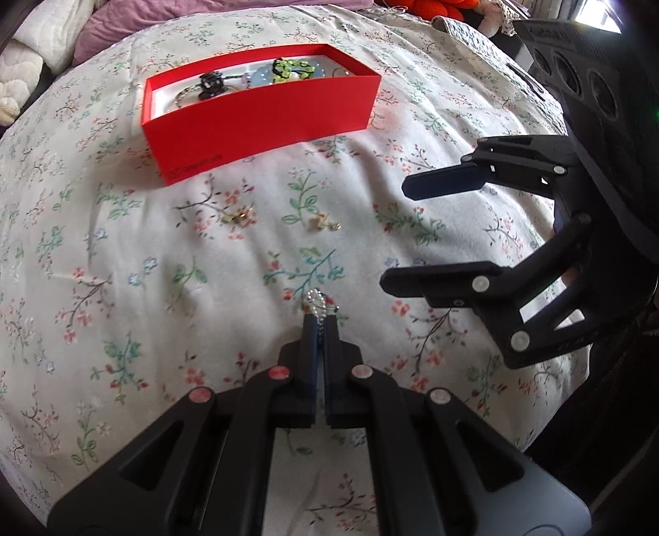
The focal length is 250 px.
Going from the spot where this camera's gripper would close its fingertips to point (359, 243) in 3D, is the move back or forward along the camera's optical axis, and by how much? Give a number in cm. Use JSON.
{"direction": "forward", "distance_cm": 2.5}

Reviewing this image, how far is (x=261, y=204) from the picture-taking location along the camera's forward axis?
0.156 meters

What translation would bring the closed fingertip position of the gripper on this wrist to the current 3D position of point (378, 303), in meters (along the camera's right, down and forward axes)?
(0.033, -0.010, 0.006)

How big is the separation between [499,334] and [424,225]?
10.6 centimetres

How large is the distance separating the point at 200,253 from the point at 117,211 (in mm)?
81

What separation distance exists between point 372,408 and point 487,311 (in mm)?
54

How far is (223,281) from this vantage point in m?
0.131

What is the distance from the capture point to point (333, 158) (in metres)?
0.178

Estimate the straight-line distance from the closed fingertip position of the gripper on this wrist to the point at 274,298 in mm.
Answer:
27

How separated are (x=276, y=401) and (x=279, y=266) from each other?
82 mm

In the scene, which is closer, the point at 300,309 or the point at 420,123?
the point at 300,309

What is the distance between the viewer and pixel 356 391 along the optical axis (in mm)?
73

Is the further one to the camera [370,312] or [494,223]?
[494,223]

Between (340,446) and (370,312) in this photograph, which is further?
(370,312)

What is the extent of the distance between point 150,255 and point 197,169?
2.74 inches

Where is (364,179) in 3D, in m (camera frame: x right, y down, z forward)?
(0.033, -0.058, 0.174)

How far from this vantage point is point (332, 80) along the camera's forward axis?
0.479 ft

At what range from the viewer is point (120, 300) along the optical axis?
114 millimetres

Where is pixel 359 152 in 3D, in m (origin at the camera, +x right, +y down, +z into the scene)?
(0.032, -0.084, 0.185)

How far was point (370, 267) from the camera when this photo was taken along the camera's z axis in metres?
0.149

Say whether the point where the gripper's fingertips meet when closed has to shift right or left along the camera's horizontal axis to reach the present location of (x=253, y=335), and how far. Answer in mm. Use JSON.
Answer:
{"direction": "left", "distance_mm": 32}

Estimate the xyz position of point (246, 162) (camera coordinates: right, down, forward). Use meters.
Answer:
(-0.053, -0.070, 0.169)

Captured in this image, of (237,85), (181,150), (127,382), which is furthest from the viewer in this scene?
(237,85)

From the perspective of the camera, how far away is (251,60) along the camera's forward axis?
0.174 metres

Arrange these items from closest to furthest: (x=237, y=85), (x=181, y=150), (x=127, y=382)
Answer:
1. (x=127, y=382)
2. (x=181, y=150)
3. (x=237, y=85)

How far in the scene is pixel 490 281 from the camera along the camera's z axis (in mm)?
80

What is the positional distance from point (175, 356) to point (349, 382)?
0.091 m
